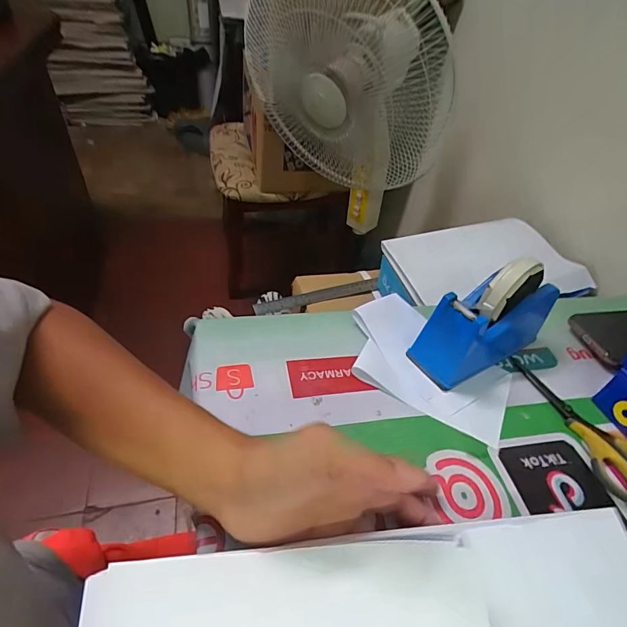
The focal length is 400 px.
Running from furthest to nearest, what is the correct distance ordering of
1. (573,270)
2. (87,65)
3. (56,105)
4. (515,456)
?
(87,65) > (56,105) > (573,270) > (515,456)

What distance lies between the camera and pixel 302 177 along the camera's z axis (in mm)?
1106

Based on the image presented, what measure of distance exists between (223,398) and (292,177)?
2.877 feet

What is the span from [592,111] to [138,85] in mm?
2071

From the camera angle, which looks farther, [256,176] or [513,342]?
[256,176]

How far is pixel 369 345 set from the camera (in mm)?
422

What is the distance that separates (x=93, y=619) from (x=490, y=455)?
1.005ft

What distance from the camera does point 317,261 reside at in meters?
1.283

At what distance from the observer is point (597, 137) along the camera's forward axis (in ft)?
2.943

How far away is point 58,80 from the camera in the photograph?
1.886 m

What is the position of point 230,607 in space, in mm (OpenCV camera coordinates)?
(-47, 168, 230)

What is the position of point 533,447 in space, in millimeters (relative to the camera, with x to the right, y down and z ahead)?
(197, 120, 363)

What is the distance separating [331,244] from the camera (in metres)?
1.249

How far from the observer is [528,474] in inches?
13.44

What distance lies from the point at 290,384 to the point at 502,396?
0.210 meters

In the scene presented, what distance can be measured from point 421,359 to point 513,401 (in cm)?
9.7

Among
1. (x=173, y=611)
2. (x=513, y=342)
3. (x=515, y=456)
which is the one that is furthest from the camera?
(x=513, y=342)

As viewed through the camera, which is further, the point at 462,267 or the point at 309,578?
the point at 462,267

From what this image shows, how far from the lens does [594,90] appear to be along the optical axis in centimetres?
81.7

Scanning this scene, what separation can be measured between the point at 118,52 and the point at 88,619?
84.55 inches

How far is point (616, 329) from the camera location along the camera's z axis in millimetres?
498

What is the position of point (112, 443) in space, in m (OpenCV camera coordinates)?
(-0.137, 0.089, 0.276)

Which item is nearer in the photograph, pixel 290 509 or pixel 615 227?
pixel 290 509
